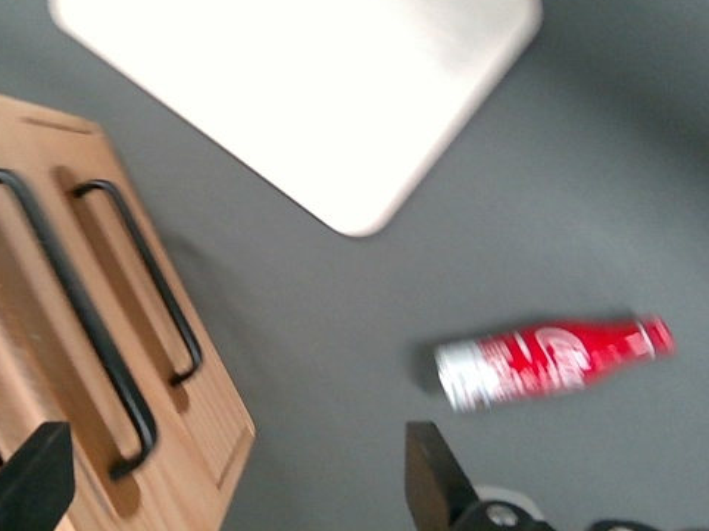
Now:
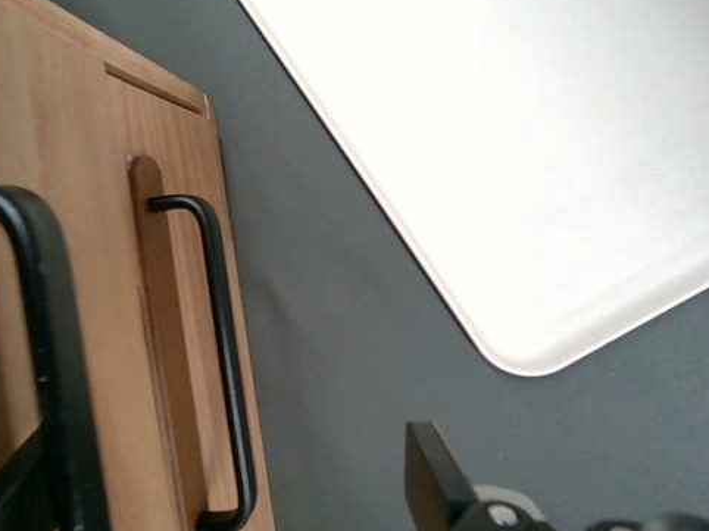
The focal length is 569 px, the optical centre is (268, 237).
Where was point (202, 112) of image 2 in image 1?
[93, 133]
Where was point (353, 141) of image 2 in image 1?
[203, 119]
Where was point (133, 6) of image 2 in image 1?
[19, 76]
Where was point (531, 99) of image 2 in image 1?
[307, 52]
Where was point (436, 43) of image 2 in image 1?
[234, 35]
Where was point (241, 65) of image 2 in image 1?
[110, 92]
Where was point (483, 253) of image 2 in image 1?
[313, 164]
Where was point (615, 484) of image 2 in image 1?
[448, 285]
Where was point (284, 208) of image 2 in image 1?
[173, 181]
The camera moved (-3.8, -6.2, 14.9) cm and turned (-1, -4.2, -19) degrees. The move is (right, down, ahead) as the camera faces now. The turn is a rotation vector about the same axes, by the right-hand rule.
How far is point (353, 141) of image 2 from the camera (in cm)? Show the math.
Match in image 1: (203, 119)
Lens distortion: small
Corrected for the turn = (203, 119) rotated by (1, 4.2, 19) degrees = (288, 101)
Shift in x = 288 − 353 = -65 px
Pixels from centre = 288 − 268 = 20 px
Depth = (focal length × move right − pixels from centre × move ahead) / shift = (569 × (-3.8) − 20 × 14.9) / (-65) = (-2162.2 − 298) / (-65) = -2460.2 / (-65) = 37.8 cm
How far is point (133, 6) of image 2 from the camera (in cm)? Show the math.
Match in image 1: (19, 76)
Lens distortion: small
Corrected for the turn = (19, 76) rotated by (1, 4.2, 19) degrees = (131, 5)
Shift in x = 131 − 133 = -2 px, too small to triangulate
Estimated depth ≈ 40.9 cm
